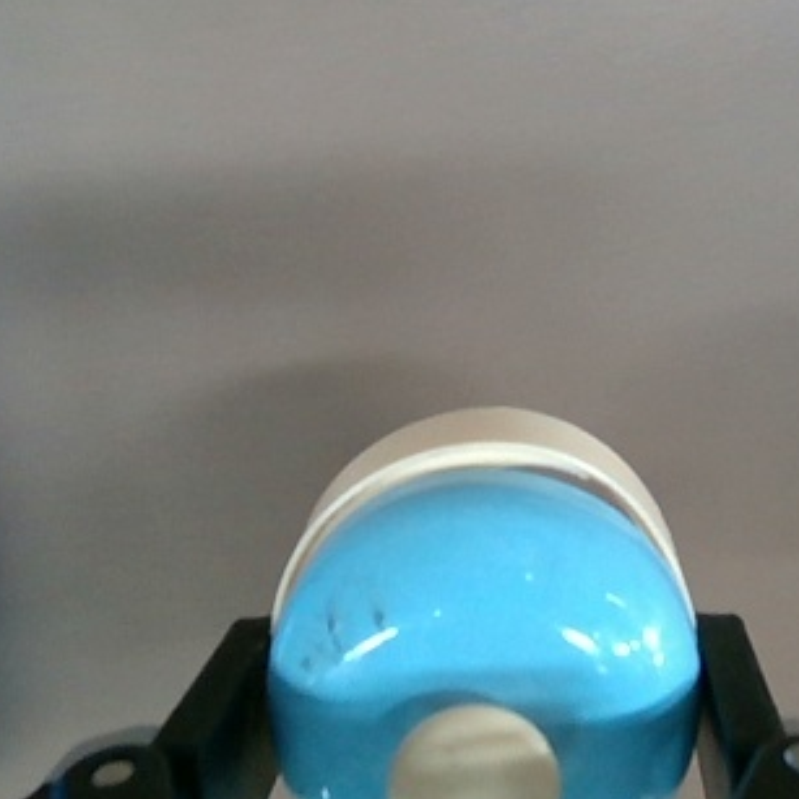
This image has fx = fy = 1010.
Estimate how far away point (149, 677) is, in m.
0.26
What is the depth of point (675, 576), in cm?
13.7
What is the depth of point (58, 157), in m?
0.23
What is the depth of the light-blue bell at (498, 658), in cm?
12.6
